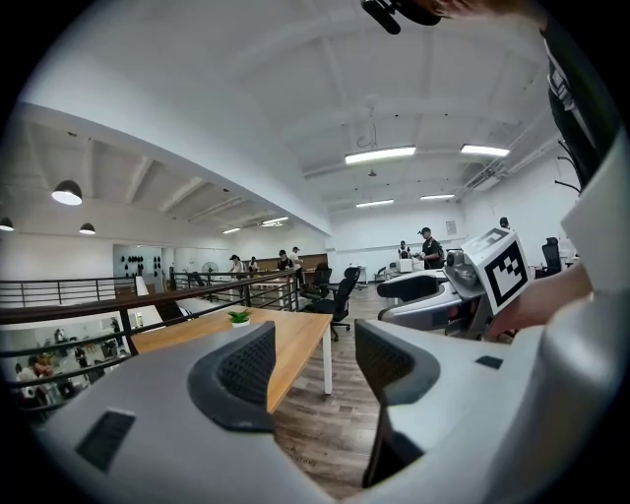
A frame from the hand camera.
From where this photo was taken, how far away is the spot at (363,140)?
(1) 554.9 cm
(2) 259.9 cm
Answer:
(2)
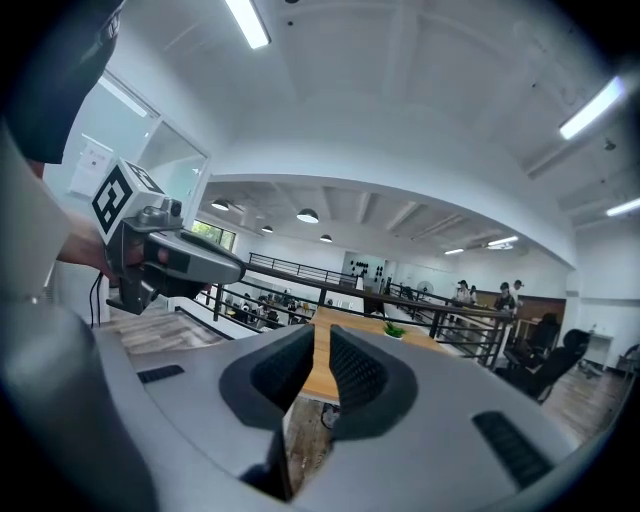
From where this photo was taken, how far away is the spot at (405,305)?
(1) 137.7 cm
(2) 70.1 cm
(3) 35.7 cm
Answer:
(1)
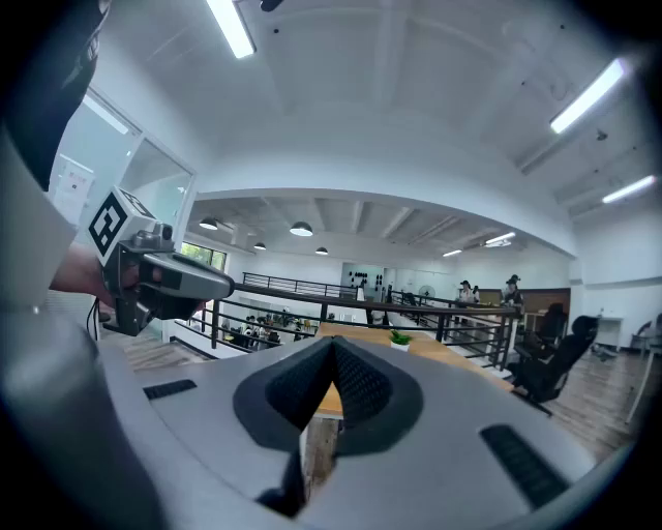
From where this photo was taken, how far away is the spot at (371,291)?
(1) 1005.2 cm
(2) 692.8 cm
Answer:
(2)
